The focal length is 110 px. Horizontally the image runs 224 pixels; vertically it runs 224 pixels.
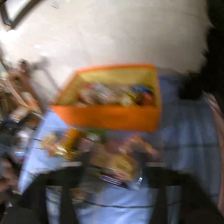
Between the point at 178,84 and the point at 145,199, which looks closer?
the point at 145,199

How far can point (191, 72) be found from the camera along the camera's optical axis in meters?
0.275

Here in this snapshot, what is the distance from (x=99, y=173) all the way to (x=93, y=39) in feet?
1.472

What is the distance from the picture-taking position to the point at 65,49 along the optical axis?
382mm

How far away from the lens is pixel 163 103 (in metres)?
0.355

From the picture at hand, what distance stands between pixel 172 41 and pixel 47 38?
1.711ft

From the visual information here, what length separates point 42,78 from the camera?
1.804 feet

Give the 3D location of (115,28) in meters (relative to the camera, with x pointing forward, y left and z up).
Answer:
(0.290, -0.011, 0.294)

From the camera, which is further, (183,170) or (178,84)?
(178,84)

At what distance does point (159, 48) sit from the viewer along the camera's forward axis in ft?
1.021

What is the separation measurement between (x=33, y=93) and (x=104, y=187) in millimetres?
853

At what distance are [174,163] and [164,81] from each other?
32.8cm

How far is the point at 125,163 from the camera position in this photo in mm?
227

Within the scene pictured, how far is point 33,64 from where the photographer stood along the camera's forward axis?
18.04 inches

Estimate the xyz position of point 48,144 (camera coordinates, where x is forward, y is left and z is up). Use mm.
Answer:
(308, 220, -110)

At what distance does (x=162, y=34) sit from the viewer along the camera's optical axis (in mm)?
266

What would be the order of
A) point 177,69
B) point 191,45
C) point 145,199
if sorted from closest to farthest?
point 145,199 < point 191,45 < point 177,69
